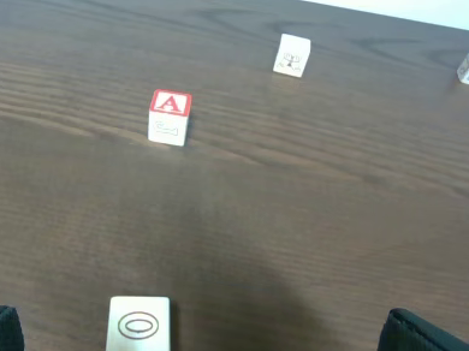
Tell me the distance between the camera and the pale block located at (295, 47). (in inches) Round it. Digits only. 15
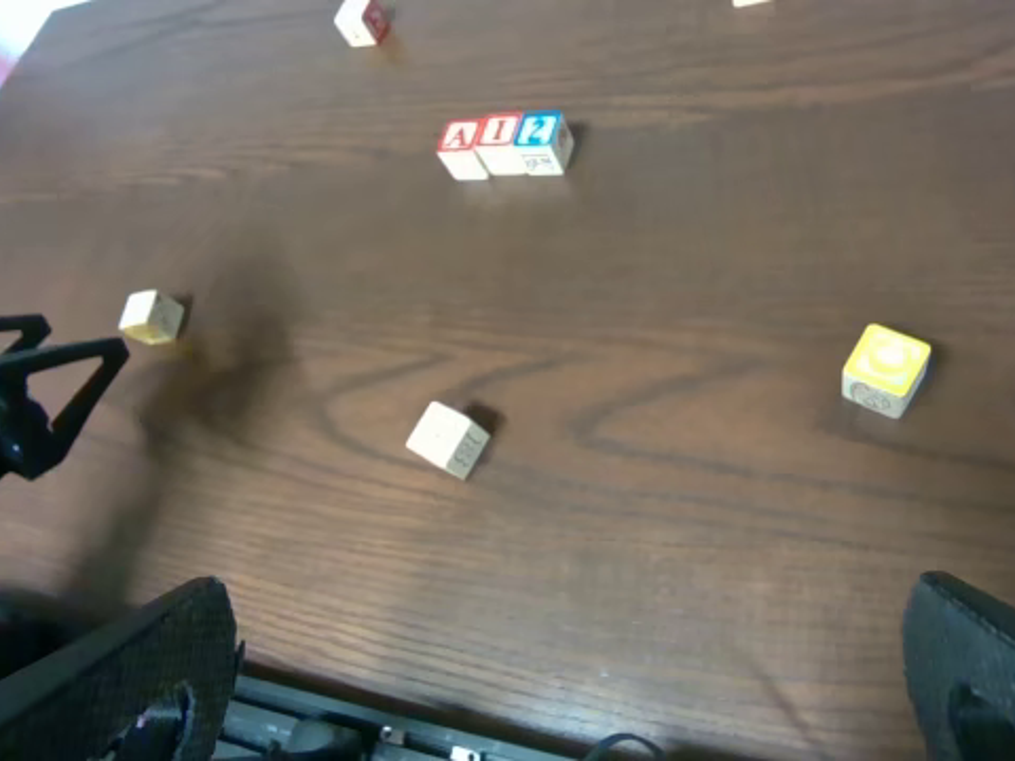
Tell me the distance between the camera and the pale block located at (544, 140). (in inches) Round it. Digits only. 18
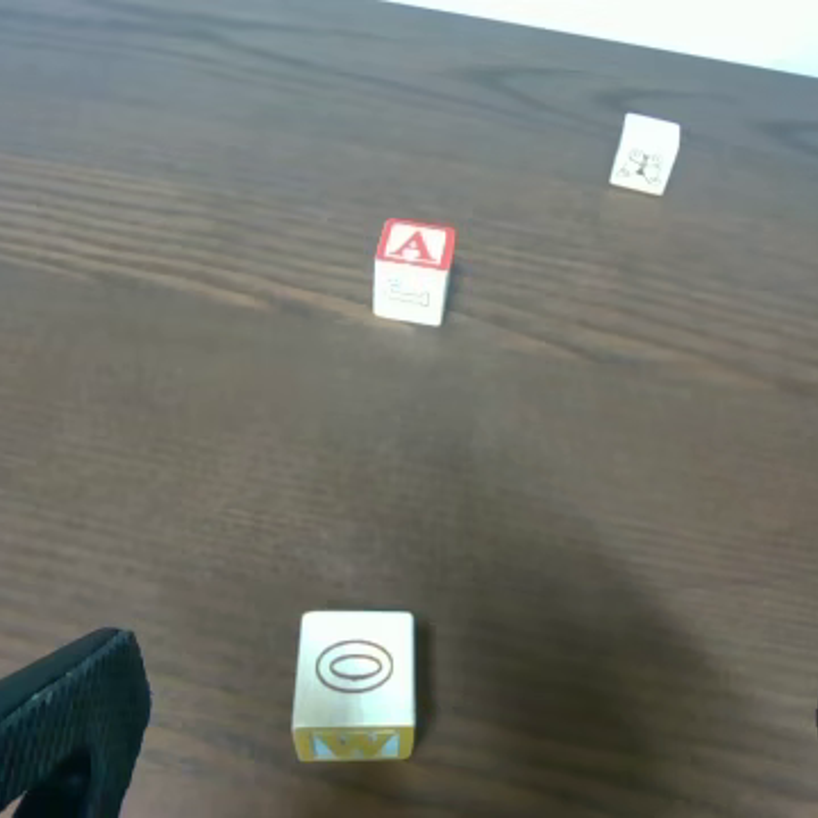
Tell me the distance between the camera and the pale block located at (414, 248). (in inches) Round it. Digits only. 12
